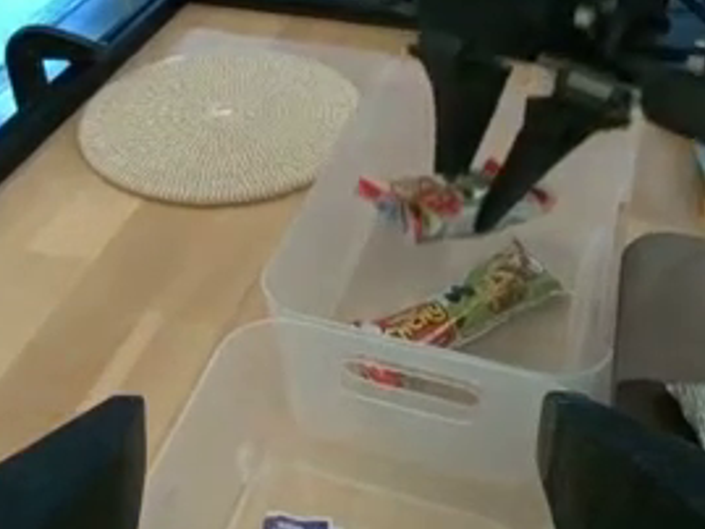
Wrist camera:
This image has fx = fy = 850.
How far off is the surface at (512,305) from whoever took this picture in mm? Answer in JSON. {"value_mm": 449}
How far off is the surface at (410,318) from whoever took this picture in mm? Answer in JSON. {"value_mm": 435}
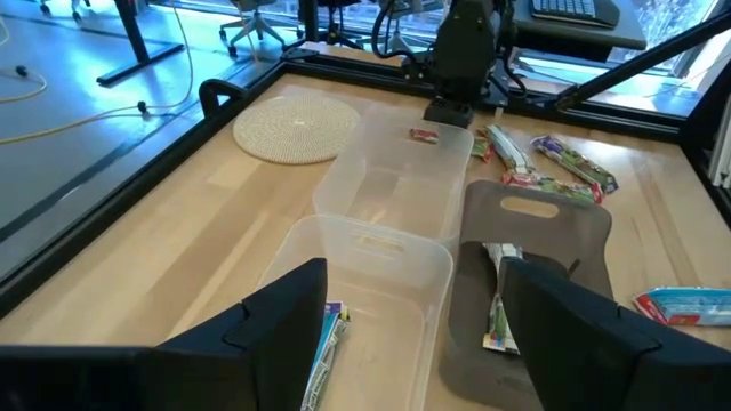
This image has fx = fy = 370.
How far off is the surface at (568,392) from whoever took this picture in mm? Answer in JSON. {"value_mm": 72}
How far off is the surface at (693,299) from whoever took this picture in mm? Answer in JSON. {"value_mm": 358}
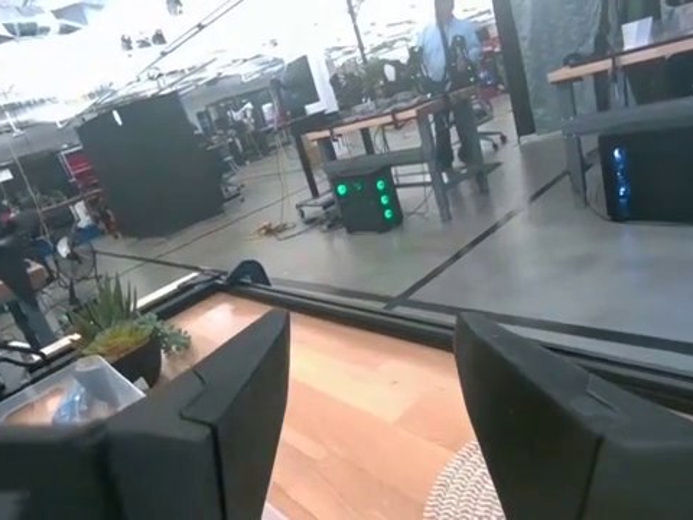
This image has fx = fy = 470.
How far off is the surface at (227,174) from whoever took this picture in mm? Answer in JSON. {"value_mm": 4818}
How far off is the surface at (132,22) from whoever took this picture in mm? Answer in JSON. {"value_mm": 4291}
